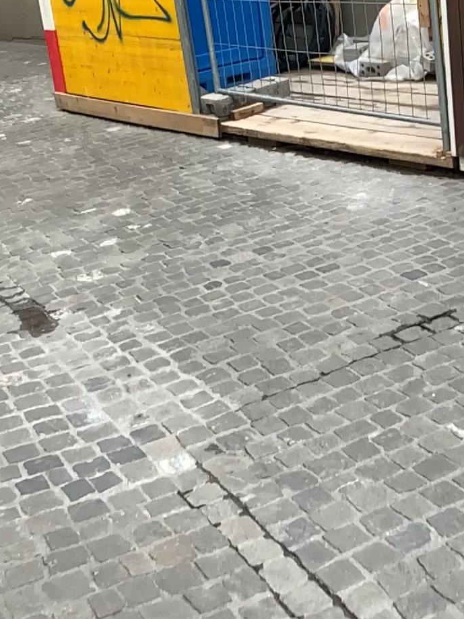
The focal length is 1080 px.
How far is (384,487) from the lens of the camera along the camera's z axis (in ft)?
9.37

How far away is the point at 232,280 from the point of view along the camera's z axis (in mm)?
4404

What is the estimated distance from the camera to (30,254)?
5010 millimetres

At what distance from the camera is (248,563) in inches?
104

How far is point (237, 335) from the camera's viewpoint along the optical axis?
3899 mm

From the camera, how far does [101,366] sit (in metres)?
3.80

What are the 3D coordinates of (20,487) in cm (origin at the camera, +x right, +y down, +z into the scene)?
(-59, 49, 309)

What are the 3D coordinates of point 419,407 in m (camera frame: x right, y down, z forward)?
(0.56, 0.29, 3.23)

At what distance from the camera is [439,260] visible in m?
4.32

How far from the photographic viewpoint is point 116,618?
2505mm

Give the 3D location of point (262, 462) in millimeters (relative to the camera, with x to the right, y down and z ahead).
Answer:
(89, 427, 3066)

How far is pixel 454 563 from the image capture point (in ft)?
8.28
